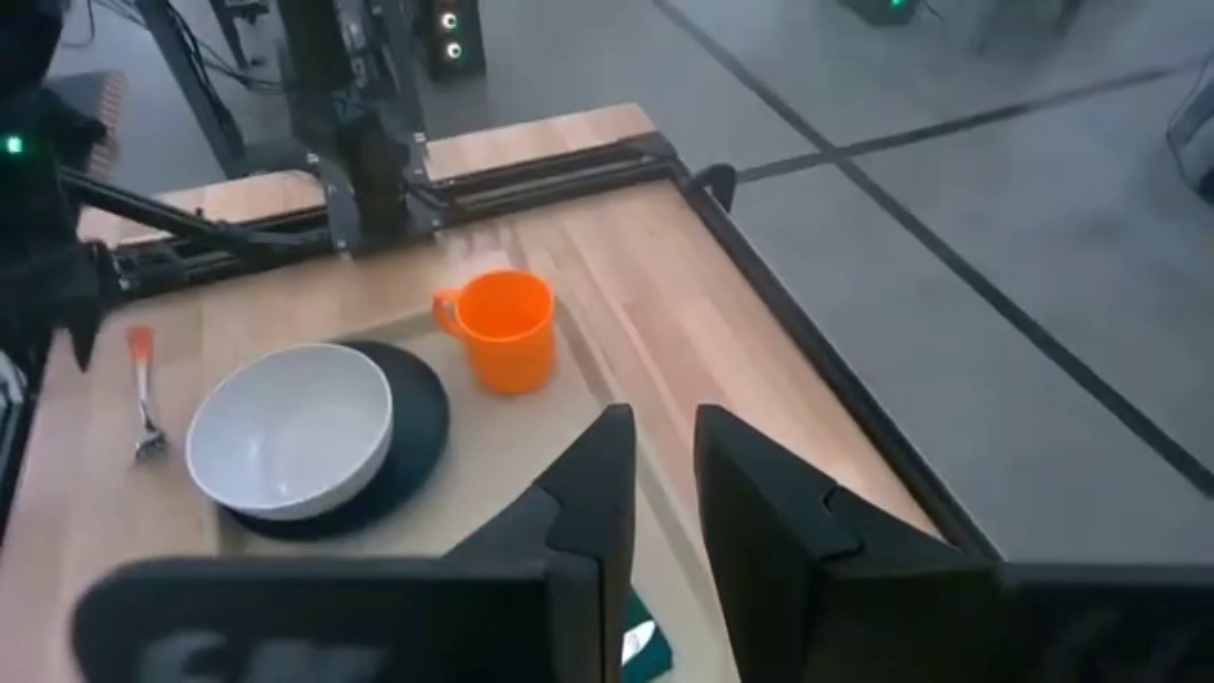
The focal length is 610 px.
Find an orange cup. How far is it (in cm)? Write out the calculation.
Position in the image: (496, 313)
Edges: (494, 272), (494, 391)
Span in pixels = 391 - 272 = 119 px
True span: about 11.0 cm
Distance = focal length * true span / span in pixels = 610 * 11.0 / 119 = 56.4 cm
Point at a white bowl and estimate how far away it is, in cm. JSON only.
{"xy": [289, 437], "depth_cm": 52.5}
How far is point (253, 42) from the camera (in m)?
2.406
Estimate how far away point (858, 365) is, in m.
1.803
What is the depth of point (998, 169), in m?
2.466
